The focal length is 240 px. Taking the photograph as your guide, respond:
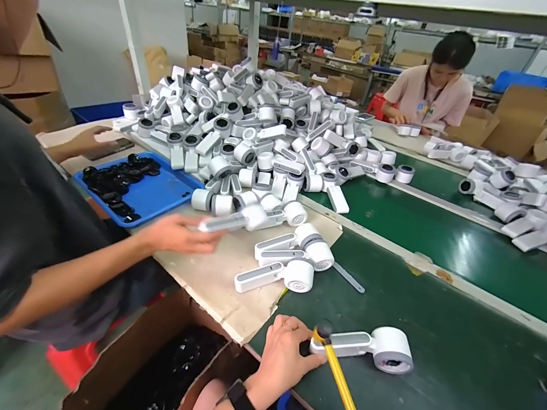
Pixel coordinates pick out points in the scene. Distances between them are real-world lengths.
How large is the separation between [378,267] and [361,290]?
0.300 ft

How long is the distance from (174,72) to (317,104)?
63.9cm

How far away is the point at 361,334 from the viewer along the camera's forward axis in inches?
16.45

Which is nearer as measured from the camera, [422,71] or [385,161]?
[385,161]

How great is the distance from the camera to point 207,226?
18.61 inches

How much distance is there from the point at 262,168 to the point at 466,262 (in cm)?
80.2

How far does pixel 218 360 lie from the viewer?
2.149 feet

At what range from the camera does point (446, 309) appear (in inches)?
20.46

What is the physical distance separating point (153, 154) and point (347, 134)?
2.467 ft

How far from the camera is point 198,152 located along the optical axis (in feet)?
2.658

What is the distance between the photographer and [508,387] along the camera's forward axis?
1.373 ft

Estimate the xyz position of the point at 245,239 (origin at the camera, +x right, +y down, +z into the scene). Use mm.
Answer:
(-74, 90, 630)

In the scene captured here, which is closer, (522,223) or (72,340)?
(72,340)

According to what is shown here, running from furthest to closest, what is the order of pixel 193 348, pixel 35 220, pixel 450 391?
pixel 193 348
pixel 450 391
pixel 35 220

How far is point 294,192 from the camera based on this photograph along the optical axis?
761 mm

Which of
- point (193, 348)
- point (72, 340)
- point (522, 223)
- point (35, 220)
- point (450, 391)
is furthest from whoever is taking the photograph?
point (193, 348)

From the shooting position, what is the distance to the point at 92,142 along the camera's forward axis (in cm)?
80.7

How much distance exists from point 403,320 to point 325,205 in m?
0.426

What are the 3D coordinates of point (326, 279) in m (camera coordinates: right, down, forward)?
(0.120, 0.169, 0.547)

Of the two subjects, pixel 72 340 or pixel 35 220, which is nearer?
pixel 35 220

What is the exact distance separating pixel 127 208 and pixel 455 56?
5.251ft

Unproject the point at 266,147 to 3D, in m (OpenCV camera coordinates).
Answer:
(-0.026, -0.211, 0.886)

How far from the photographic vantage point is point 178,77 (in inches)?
40.63
